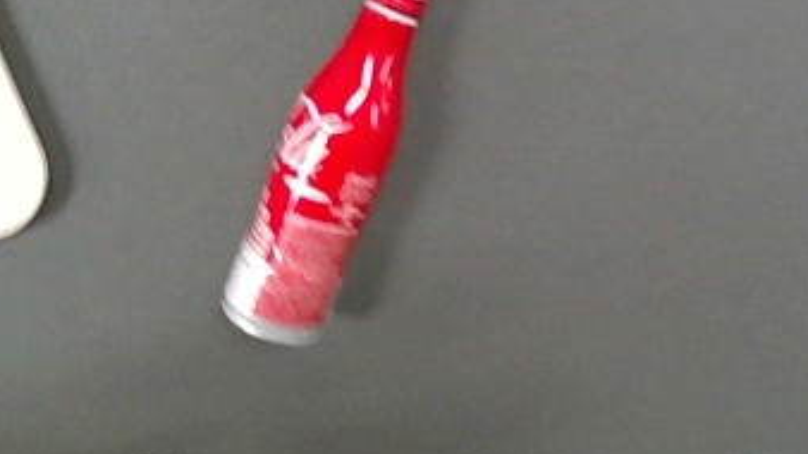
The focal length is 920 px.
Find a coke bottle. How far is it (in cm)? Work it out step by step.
Position in the image: (333, 156)
Endpoints: (282, 135), (384, 175)
Apparent span = √((384 - 282)² + (175 - 135)²) = 110 px
Real span ≈ 5.1 cm
Depth = focal length × real span / apparent span = 920 × 5.1 / 110 = 42.7 cm
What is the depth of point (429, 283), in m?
0.489
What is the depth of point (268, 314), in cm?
44.8
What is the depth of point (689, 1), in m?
0.463
